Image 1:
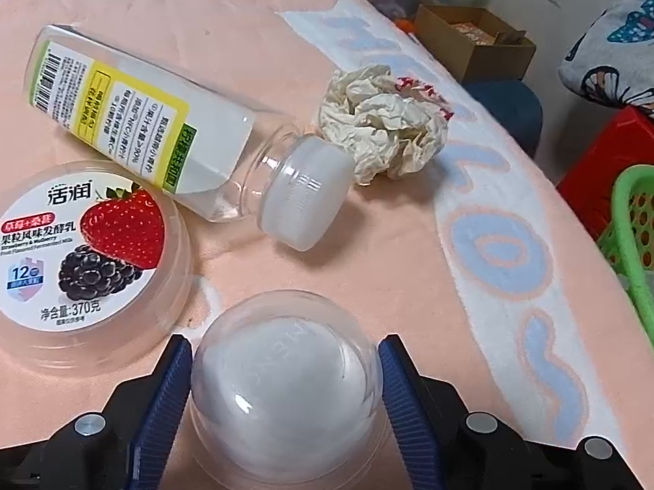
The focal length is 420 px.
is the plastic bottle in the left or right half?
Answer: left
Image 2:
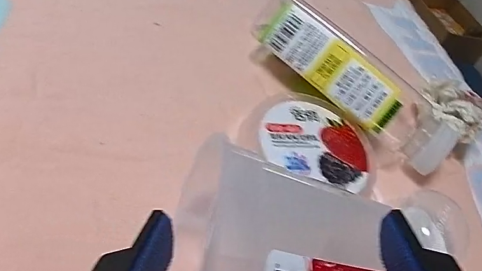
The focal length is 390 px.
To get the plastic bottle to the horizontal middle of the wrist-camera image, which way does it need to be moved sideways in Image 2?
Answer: left
